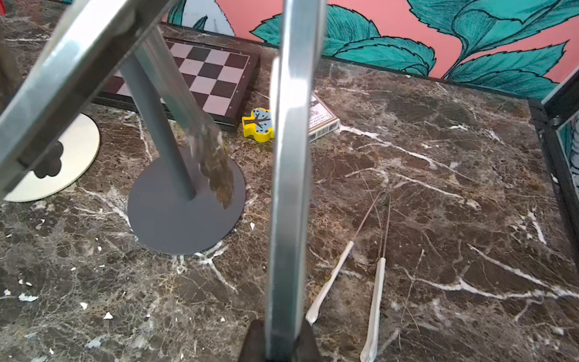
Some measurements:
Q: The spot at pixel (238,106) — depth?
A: 40.4 centimeters.
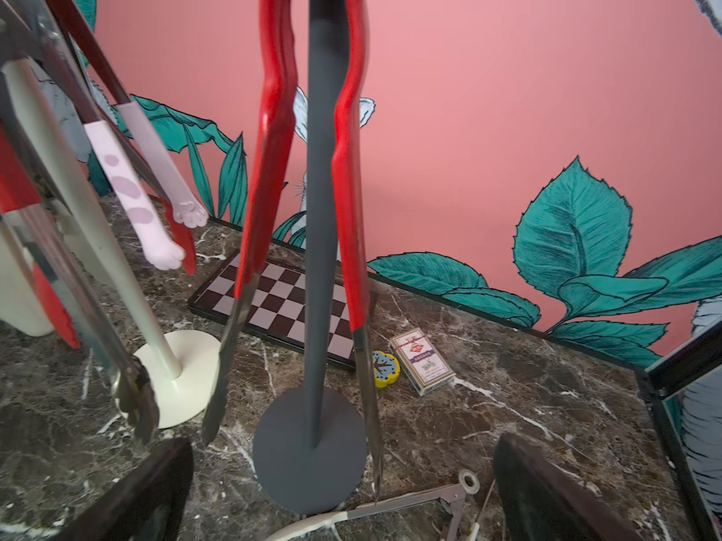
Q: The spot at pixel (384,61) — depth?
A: 44.7 centimeters.
